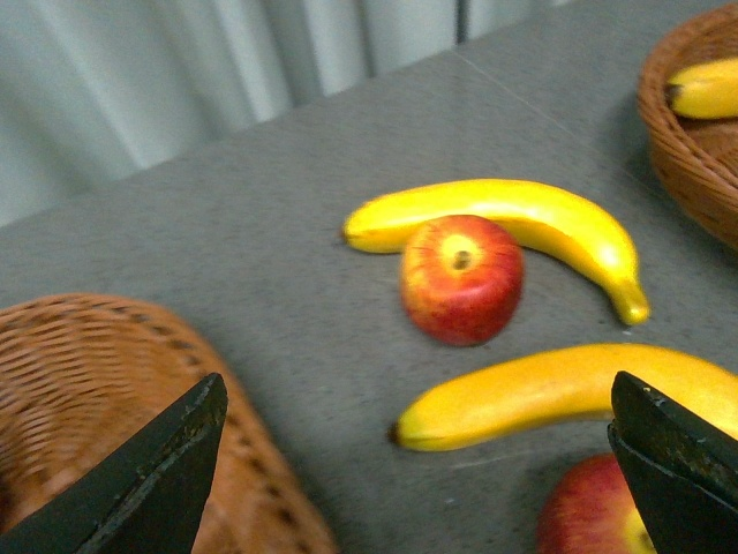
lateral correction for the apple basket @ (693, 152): Right
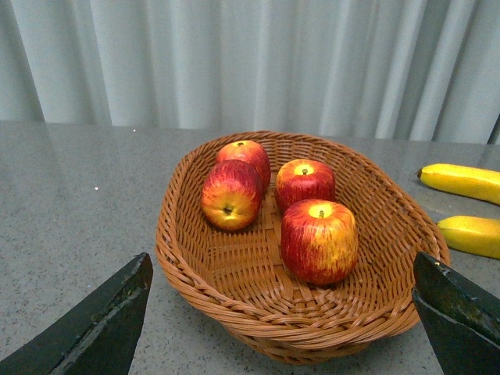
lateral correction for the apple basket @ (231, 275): Left
